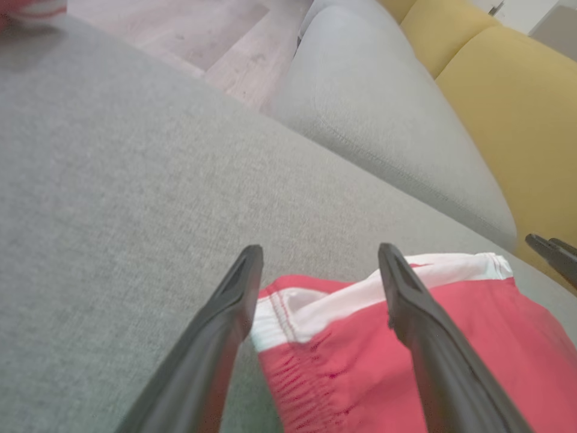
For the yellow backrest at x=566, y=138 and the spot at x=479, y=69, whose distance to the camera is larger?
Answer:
I'd go with the spot at x=479, y=69.
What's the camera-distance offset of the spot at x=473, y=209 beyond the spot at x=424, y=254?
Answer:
270 millimetres.
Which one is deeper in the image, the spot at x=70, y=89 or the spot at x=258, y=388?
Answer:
That's the spot at x=70, y=89.
